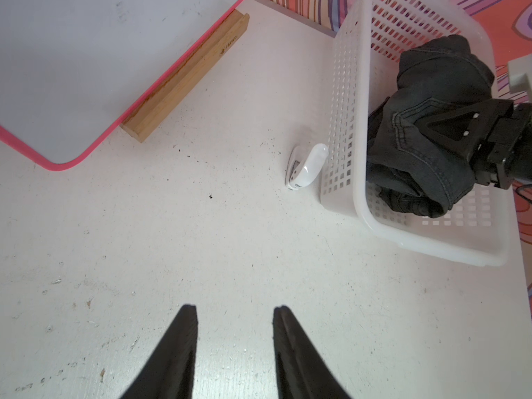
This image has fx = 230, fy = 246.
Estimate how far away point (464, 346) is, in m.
0.389
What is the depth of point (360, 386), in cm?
31.1
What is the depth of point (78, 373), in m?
0.214
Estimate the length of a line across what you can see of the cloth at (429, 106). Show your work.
Physical span: about 25.5 cm
Edges: (409, 212), (443, 37)
Span in the image = sqrt((443 - 409)^2 + (212 - 37)^2) = 178 px
